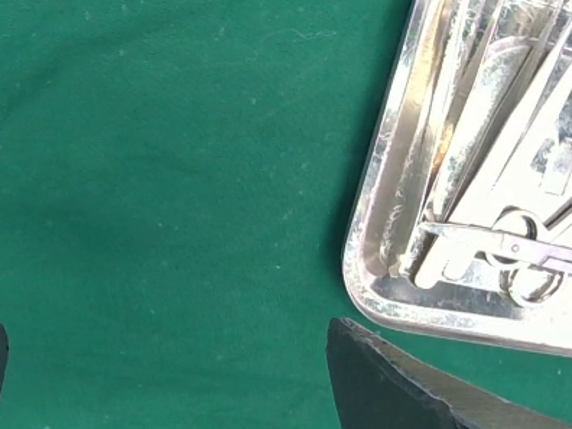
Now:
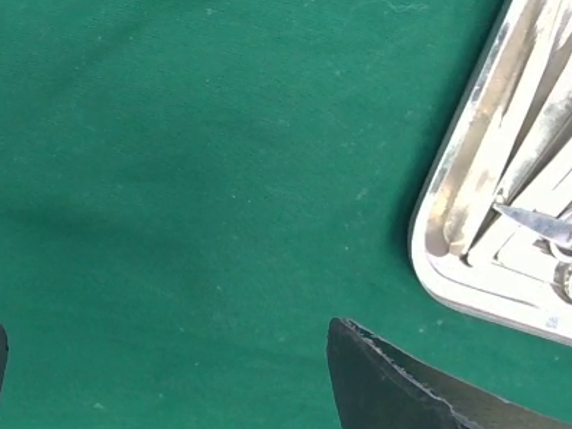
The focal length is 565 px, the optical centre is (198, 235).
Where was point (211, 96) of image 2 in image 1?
[130, 131]
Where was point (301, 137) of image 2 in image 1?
[222, 165]
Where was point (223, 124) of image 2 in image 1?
[144, 157]
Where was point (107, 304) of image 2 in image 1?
[48, 332]
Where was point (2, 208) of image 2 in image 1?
out of view
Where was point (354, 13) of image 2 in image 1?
[263, 44]
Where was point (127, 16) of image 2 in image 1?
[43, 62]
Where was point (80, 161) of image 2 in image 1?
[10, 200]
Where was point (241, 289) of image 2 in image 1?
[177, 312]
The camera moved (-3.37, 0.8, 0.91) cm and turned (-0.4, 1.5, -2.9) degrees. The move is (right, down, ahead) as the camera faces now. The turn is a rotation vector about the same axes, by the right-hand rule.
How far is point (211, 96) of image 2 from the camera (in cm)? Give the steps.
In image 1: (130, 131)
Lens distortion: small
With the camera's turn undone = (130, 131) rotated by (0.4, -1.5, 2.9) degrees = (120, 123)
Parallax in x = 120 − 211 = -91 px
Pixels from centre = 120 − 198 = -78 px
Depth = (focal length × move right − pixels from centre × move ahead) / parallax = (565 × (-3.37) − (-78) × 0.91) / (-91) = (-1904.05 − (-70.98)) / (-91) = -1833.07 / (-91) = 20.1 cm
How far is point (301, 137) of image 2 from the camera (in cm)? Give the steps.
In image 1: (222, 165)
Lens distortion: small
With the camera's turn undone = (222, 165) rotated by (0.4, -1.5, 2.9) degrees = (211, 162)
Parallax in x = 211 − 301 = -90 px
Pixels from centre = 211 − 198 = 13 px
Depth = (focal length × move right − pixels from centre × move ahead) / parallax = (565 × (-3.37) − 13 × 0.91) / (-90) = (-1904.05 − 11.83) / (-90) = -1915.88 / (-90) = 21.3 cm
